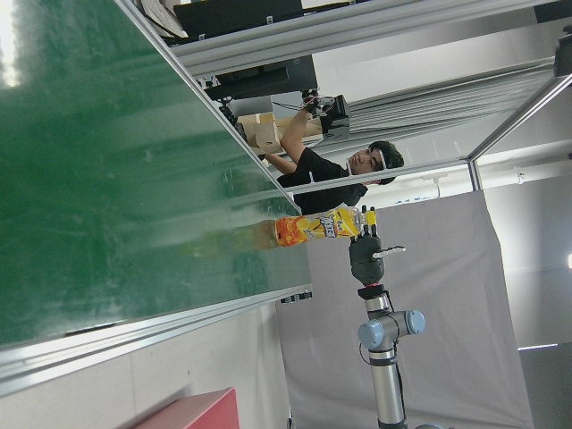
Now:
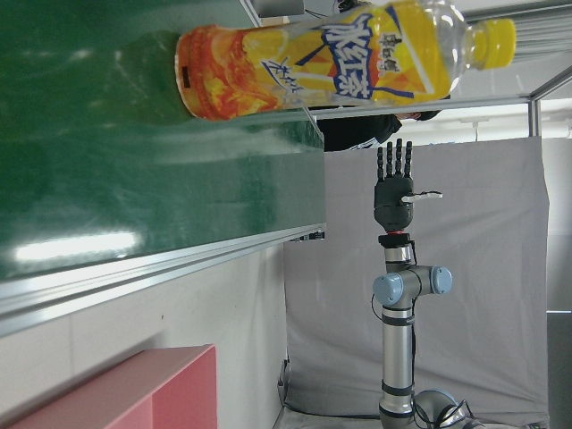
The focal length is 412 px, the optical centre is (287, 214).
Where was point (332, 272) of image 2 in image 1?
[322, 328]
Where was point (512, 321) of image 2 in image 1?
[488, 353]
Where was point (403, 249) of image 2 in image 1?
[380, 299]
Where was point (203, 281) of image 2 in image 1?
[214, 342]
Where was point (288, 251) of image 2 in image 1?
[281, 314]
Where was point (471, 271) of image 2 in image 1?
[444, 312]
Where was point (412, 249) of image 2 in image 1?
[388, 298]
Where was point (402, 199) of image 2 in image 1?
[373, 256]
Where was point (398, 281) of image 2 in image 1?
[378, 327]
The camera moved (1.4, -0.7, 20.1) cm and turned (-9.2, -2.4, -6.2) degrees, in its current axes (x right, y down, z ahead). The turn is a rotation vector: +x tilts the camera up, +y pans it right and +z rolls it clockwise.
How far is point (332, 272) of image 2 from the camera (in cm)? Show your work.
Same point in image 1: (322, 328)
Lens distortion: small
With the camera's turn undone = (322, 328) rotated by (9.2, 2.4, 6.2) degrees = (329, 264)
Shift in y = 264 - 272 = -8 px, too small to triangulate
Depth ≈ 156.0 cm
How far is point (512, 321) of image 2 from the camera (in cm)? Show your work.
Same point in image 1: (488, 353)
Lens distortion: small
With the camera's turn undone = (488, 353) rotated by (9.2, 2.4, 6.2) degrees = (488, 306)
Shift in x = 488 - 512 = -24 px
Pixels from centre = 488 - 287 = 201 px
Depth = (focal length × move right - pixels from centre × move ahead) / shift = (412 × 1.4 - 201 × 20.1) / (-24) = (576.8 - 4040.1) / (-24) = -3463.3 / (-24) = 144.3 cm
